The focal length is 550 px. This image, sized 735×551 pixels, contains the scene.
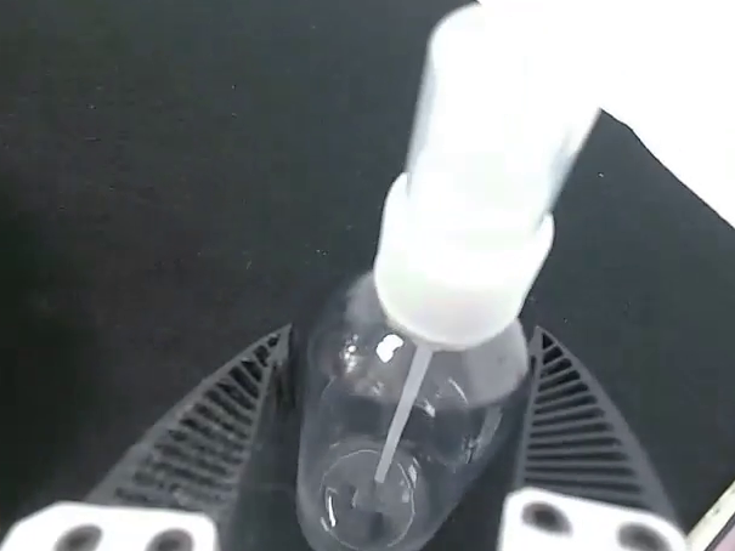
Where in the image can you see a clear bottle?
[399, 465]

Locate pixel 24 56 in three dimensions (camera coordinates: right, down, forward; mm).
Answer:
(-146, -93, 231)

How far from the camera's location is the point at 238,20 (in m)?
0.282

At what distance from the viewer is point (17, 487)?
149mm

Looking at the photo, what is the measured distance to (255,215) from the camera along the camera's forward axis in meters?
0.216

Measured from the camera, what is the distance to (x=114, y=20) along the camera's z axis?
10.14 inches

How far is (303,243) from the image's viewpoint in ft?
0.696

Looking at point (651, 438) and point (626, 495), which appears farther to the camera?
point (651, 438)

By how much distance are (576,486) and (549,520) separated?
12 mm

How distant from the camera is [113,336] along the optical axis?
17.5 cm

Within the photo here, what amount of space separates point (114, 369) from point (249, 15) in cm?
20.3

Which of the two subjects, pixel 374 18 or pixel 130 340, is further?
pixel 374 18

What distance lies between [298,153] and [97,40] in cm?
10.6

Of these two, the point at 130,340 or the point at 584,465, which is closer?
the point at 584,465

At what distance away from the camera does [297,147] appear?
24.4 centimetres

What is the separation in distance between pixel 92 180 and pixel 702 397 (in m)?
0.260

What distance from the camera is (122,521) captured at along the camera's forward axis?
0.076 metres

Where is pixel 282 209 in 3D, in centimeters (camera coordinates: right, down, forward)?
(-3.4, -2.7, 22.1)
